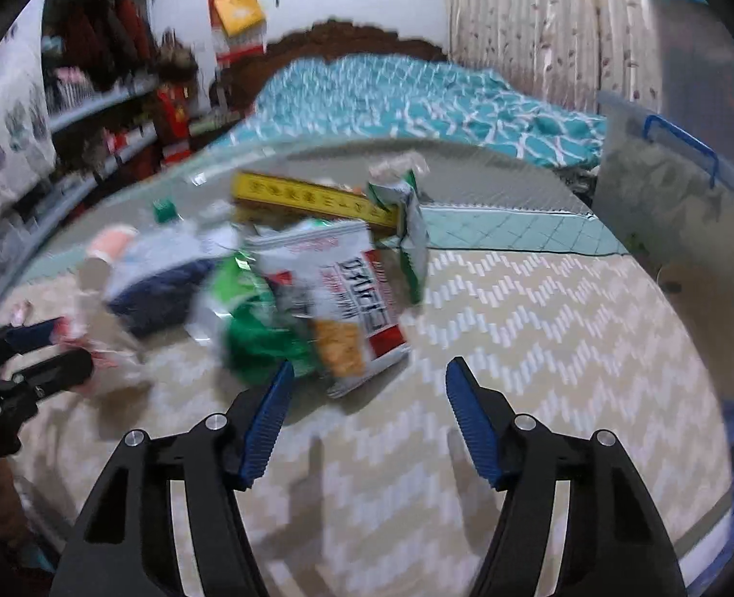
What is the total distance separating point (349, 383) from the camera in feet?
0.494

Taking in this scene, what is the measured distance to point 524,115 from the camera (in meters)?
0.698

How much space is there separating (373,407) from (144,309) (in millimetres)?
179

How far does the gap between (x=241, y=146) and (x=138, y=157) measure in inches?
60.69

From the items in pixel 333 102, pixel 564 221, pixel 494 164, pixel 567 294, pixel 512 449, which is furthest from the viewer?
pixel 333 102

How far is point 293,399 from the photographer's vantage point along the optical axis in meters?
0.162

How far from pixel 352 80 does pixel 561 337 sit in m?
1.914

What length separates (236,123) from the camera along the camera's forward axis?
1.542 meters

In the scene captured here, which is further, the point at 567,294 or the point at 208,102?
the point at 208,102

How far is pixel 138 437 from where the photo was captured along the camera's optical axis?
0.059 meters

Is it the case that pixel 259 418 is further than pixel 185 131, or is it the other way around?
pixel 185 131

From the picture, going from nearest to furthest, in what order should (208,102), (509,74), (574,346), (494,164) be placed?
(574,346) → (494,164) → (509,74) → (208,102)

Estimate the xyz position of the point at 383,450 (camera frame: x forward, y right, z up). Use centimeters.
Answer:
(13.9, 0.8, -7.8)

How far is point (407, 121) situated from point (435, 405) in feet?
2.132

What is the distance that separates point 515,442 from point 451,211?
0.930ft

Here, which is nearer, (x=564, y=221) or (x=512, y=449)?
(x=512, y=449)

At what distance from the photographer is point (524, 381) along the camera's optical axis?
6.29 inches

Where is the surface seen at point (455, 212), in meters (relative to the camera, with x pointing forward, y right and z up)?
(0.310, 0.097, 0.095)

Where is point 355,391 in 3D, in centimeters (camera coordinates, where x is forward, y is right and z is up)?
(16.4, -0.7, -5.3)

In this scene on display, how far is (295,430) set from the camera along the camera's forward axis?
0.486ft

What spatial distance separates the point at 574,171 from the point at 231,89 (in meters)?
2.266

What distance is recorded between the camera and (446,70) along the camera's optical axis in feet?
4.966

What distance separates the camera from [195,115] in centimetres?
162.6
